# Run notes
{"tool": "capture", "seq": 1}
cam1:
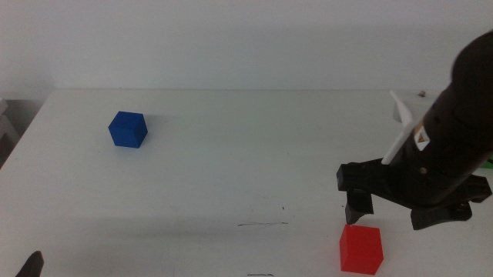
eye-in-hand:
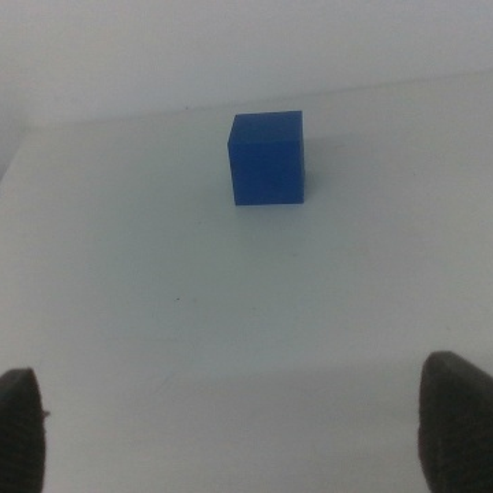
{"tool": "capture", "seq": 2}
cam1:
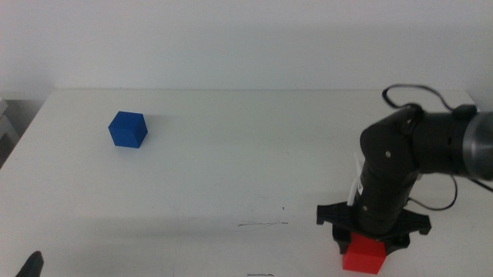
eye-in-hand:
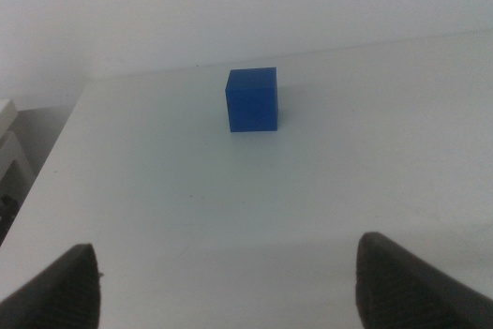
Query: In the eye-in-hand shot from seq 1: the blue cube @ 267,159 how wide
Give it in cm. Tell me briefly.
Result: I'd put it at 4.9cm.
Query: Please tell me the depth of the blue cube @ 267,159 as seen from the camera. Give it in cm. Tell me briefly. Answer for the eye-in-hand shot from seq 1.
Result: Somewhere near 40.9cm.
